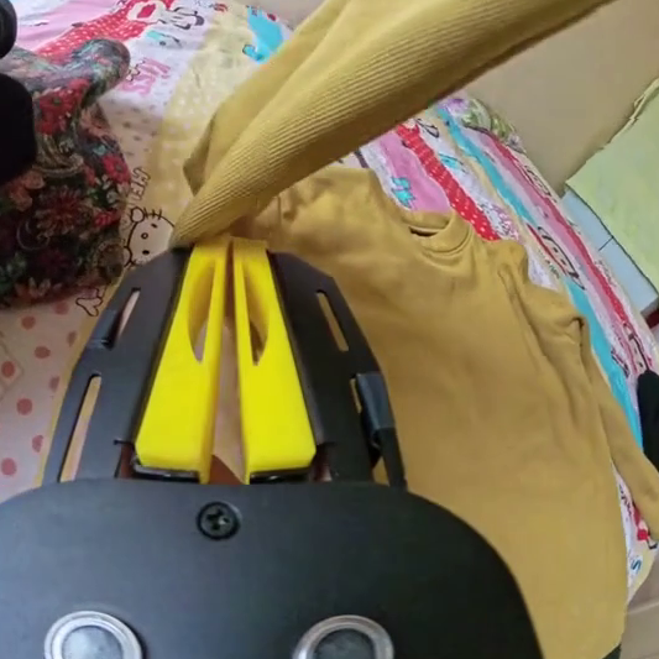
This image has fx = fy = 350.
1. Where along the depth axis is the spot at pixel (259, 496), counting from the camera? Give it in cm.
5.6 cm
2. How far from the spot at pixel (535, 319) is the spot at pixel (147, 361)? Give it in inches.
17.9 in
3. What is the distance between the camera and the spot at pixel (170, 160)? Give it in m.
0.254 m
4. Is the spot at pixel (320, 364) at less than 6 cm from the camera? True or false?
false
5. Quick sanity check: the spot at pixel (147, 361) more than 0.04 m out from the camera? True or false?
true
